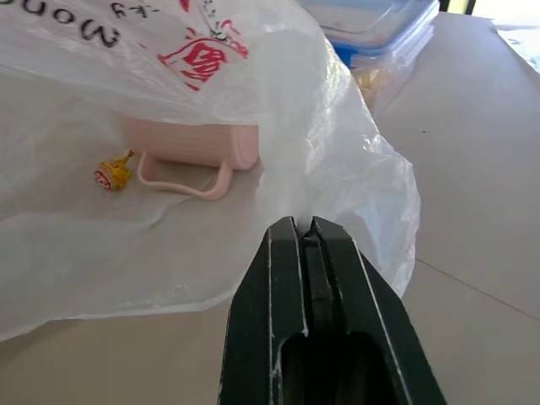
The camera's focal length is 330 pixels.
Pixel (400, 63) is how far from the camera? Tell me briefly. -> The distance between the lens and pixel (400, 63) is 11.2 in.
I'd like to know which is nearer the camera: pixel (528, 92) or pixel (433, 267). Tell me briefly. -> Between pixel (528, 92) and pixel (433, 267), the one that comes first in depth is pixel (433, 267).
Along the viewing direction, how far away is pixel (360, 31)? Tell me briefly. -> Relative to the camera, pixel (360, 31) sits at a depth of 10.8 in.
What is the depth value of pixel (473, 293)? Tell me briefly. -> Pixel (473, 293) appears at a camera distance of 7.3 in.
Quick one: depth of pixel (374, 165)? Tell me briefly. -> The depth of pixel (374, 165) is 4.9 in.
